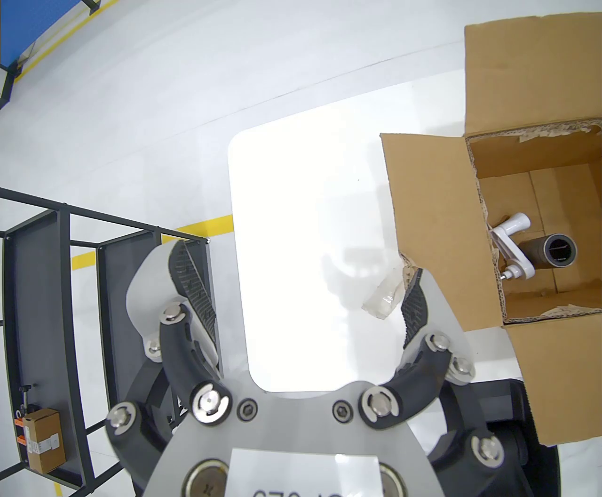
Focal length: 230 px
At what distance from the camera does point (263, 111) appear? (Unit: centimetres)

Looking through the camera, point (263, 111) is about 125.2 centimetres away.

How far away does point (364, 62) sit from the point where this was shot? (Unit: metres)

The range from the camera to point (364, 62) is 1.142 metres.

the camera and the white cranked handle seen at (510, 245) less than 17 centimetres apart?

no

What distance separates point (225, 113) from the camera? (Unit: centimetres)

Looking through the camera, point (225, 113) is about 131.3 centimetres away.

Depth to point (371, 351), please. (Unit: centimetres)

From the viewpoint of this photo, point (371, 351) is 41.7 centimetres away.

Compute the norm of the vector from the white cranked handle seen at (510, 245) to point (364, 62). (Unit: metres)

Measured point to point, the white cranked handle seen at (510, 245) and point (364, 62) are 1.272 metres apart.

